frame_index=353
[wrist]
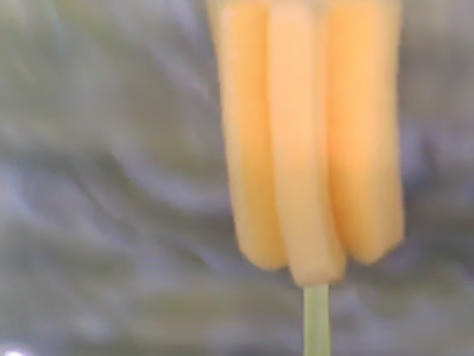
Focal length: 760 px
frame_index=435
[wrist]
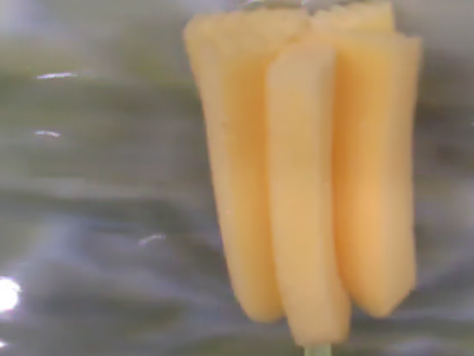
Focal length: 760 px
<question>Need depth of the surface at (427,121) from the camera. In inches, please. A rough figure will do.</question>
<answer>8 in.</answer>
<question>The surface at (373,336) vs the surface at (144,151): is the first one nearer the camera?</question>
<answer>No.</answer>
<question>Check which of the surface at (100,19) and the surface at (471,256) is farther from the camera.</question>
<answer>The surface at (471,256).</answer>
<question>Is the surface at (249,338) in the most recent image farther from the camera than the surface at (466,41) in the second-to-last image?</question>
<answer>Yes.</answer>
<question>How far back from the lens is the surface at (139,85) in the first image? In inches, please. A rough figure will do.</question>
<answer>9 in.</answer>
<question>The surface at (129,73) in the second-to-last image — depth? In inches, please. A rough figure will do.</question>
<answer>9 in.</answer>
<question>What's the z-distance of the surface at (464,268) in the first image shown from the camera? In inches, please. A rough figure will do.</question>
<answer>10 in.</answer>
